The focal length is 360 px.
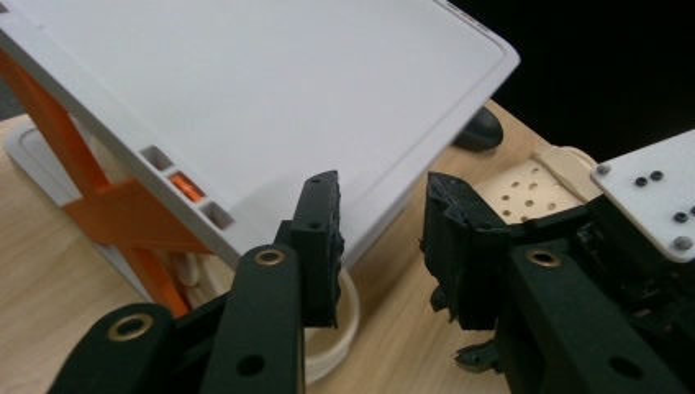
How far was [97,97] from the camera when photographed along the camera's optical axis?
11.2cm

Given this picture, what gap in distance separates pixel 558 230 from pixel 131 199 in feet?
0.748

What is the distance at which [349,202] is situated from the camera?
0.123m

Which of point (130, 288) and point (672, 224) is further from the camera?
point (130, 288)

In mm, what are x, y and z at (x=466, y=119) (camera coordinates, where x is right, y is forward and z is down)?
(59, 175, -39)

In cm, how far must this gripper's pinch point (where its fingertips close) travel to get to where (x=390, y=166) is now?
3.2

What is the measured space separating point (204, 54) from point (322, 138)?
2.33 inches

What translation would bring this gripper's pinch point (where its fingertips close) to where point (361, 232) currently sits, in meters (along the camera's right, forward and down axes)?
(-0.005, 0.005, 0.010)

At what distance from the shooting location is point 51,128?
0.146 metres

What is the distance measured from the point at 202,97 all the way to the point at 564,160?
0.335 m

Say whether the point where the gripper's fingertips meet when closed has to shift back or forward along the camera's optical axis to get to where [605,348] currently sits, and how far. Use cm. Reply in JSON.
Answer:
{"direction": "back", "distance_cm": 6.4}

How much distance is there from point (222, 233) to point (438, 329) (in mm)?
250

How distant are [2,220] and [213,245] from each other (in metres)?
0.236

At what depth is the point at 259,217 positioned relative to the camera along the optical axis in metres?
0.109

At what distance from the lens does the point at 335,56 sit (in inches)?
6.75

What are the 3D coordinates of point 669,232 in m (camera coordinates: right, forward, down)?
(0.142, 0.156, 0.015)

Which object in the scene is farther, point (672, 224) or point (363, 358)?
point (363, 358)

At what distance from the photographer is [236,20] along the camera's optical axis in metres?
0.162

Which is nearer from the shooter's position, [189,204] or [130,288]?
[189,204]

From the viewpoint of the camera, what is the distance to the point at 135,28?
13.8 cm

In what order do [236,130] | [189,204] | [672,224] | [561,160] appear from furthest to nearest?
1. [561,160]
2. [672,224]
3. [236,130]
4. [189,204]

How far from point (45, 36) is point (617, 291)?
0.273 metres

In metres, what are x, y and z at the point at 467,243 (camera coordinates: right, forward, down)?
(0.024, 0.072, 0.009)

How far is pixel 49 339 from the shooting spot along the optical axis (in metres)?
0.212

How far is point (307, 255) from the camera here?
0.246ft

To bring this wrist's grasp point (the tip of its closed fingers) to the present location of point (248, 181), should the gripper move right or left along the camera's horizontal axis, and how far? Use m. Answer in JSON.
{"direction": "left", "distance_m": 0.042}

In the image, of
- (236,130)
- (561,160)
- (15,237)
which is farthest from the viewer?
(561,160)
